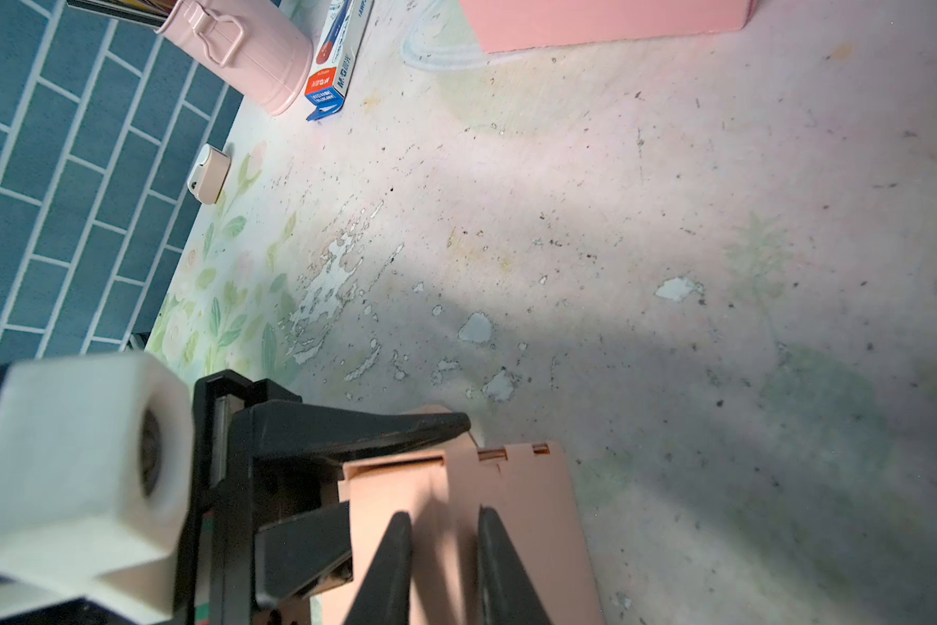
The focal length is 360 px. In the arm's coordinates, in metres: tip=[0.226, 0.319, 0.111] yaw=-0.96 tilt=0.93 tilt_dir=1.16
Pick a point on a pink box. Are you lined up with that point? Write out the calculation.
Pink box: at (514, 19)
Going straight down, the gripper lands at: (436, 530)
Error right in the image ~ 0.009 m
Error up in the image ~ 0.246 m
Image right, in the arm's axes = (cos(yaw), sin(yaw)) = (cos(-0.96), sin(-0.96)) = (0.574, -0.819)
Image up, in the arm's axes = (-sin(yaw), cos(yaw)) = (0.819, 0.574)
Move = error right * image right + error up * image up = 0.009 * (0.574, -0.819) + 0.246 * (0.819, 0.574) = (0.207, 0.134) m
Target = tip + move = (0.226, 0.319) + (0.207, 0.134) = (0.433, 0.453) m
Length of the move = sqrt(0.207**2 + 0.134**2) = 0.247 m
Lined up (within 0.02 m)? 0.247 >= 0.02, so no
